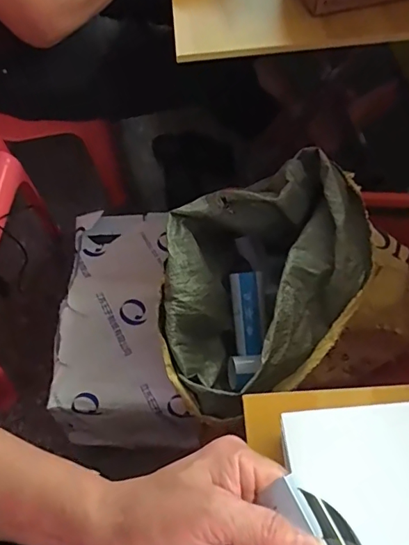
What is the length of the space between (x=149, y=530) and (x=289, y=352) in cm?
37.2

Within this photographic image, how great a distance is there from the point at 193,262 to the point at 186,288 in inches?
1.79

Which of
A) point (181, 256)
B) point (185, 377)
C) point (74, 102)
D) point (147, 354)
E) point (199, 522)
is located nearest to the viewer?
point (199, 522)

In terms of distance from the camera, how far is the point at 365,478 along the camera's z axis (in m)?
0.359

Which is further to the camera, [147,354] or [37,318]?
[37,318]

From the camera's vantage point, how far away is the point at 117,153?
1401mm

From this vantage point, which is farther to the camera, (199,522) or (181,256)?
(181,256)

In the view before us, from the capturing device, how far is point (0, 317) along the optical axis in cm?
107.6

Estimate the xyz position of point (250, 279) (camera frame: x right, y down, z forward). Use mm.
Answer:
(68, 10, 711)

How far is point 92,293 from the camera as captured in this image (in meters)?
0.841

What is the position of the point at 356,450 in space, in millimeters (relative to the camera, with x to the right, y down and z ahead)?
(114, 134, 367)

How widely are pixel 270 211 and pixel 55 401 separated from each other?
1.470ft

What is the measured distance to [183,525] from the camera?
251 millimetres

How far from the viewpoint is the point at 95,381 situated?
0.774m

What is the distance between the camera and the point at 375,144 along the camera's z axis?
145.0 cm

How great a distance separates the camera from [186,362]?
0.658 m

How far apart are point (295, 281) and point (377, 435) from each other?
282mm

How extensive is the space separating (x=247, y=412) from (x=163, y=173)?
1212 mm

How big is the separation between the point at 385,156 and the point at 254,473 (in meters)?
1.383

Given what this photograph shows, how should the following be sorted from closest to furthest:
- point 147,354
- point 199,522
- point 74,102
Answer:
point 199,522 < point 147,354 < point 74,102

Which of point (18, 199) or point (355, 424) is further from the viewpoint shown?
point (18, 199)

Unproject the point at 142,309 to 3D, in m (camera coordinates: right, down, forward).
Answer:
(-0.110, 0.064, 0.828)

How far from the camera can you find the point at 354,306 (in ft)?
2.107
